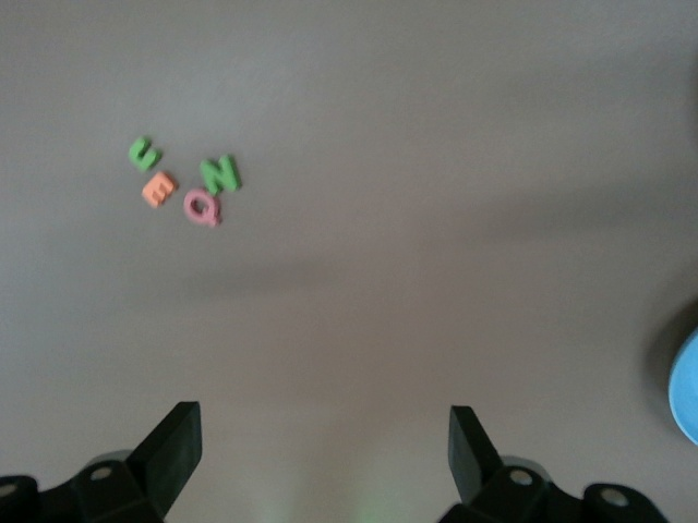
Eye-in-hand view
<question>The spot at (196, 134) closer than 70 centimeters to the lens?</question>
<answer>Yes.</answer>
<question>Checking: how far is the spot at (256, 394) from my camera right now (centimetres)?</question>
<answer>49.8 centimeters.</answer>
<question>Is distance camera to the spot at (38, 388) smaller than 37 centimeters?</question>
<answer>No.</answer>
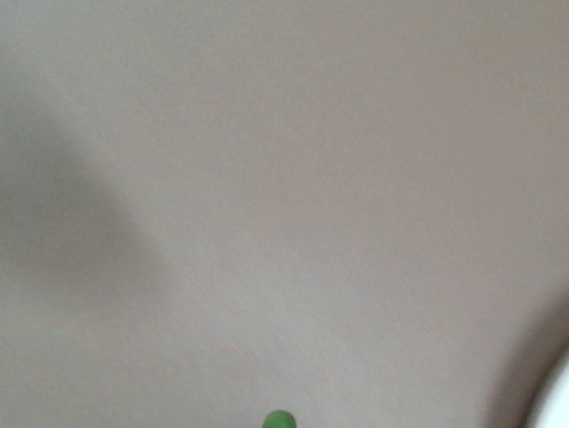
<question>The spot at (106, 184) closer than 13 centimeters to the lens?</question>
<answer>No.</answer>
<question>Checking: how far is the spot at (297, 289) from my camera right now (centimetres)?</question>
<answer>27.1 centimeters.</answer>
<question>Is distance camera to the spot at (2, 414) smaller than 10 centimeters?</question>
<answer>No.</answer>
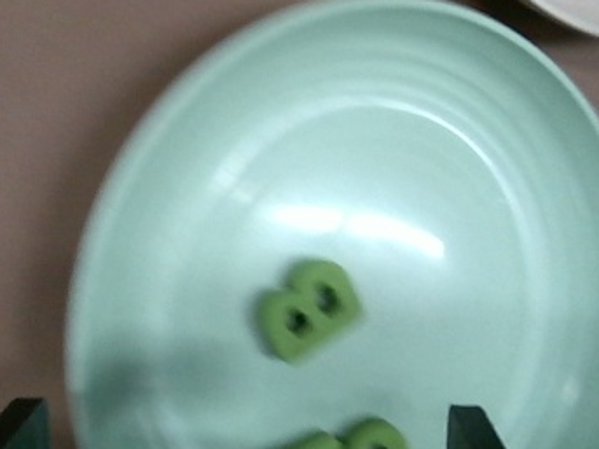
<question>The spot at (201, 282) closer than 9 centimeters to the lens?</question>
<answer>No.</answer>
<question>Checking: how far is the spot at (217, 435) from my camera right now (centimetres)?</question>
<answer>20.8 centimeters.</answer>
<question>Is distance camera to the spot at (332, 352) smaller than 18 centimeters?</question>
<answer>No.</answer>
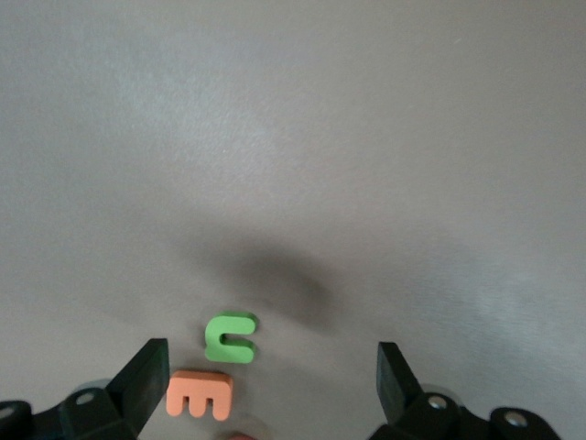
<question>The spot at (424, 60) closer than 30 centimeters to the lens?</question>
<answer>Yes.</answer>
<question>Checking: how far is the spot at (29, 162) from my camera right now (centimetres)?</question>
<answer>17.7 centimeters.</answer>
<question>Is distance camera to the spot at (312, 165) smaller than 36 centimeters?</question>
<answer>Yes.</answer>
